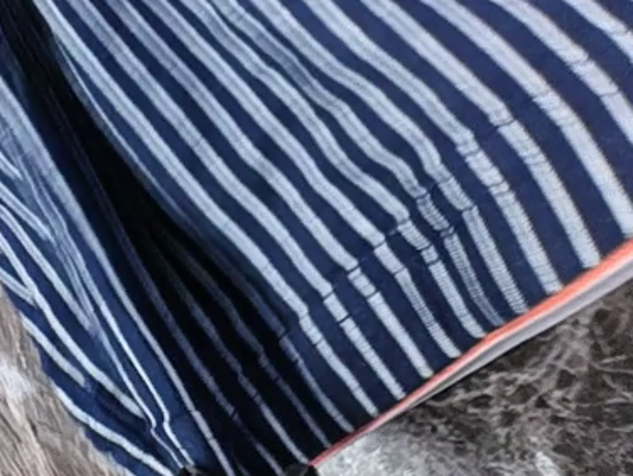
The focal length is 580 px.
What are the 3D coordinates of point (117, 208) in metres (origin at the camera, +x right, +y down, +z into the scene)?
(-0.044, -0.006, 0.122)

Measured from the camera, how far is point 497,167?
9.4 centimetres

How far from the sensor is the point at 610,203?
0.087 meters

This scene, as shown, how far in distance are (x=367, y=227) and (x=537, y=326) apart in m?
0.035

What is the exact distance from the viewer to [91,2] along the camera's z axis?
118 millimetres

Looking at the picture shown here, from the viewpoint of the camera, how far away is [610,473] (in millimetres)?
96

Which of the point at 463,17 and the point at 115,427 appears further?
the point at 115,427

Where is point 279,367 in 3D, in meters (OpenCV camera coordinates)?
(-0.007, 0.025, 0.111)

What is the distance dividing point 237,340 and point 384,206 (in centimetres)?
4.0

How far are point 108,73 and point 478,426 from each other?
0.106m

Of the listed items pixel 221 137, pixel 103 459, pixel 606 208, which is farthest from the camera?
pixel 103 459

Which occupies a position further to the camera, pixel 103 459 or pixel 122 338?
pixel 103 459

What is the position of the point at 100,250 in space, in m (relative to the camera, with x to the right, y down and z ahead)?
(-0.047, 0.003, 0.119)

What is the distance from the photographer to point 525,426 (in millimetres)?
101

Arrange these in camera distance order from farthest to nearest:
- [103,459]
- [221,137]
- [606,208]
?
1. [103,459]
2. [221,137]
3. [606,208]

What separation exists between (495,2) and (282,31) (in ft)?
0.130

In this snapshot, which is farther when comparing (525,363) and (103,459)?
(103,459)

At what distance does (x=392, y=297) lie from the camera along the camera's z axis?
0.103 meters

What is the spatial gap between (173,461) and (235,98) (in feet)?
0.262

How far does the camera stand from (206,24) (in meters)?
0.110

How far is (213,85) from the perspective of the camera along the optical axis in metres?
0.110

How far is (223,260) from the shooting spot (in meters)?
0.114

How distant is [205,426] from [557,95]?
0.293 ft
